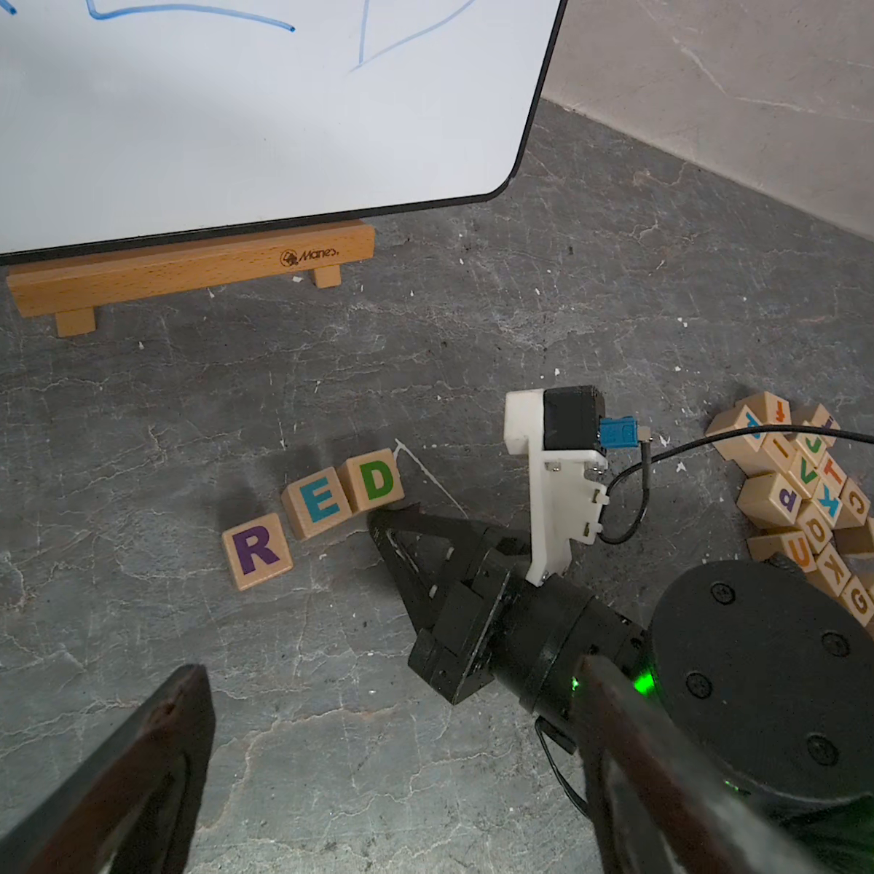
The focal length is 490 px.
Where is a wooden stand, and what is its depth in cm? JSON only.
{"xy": [186, 268], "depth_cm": 25.6}
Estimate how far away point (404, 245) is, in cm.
38.3
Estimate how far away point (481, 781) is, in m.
0.284
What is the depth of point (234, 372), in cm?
30.8
